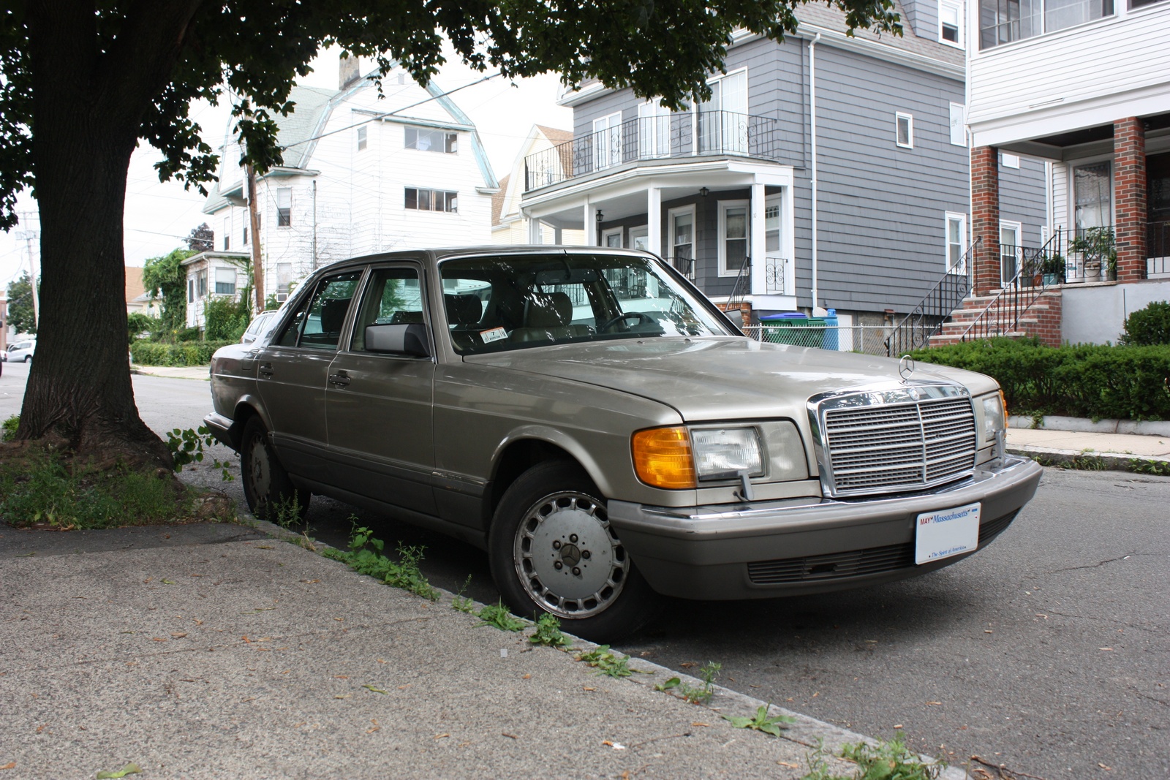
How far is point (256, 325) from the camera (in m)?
7.58
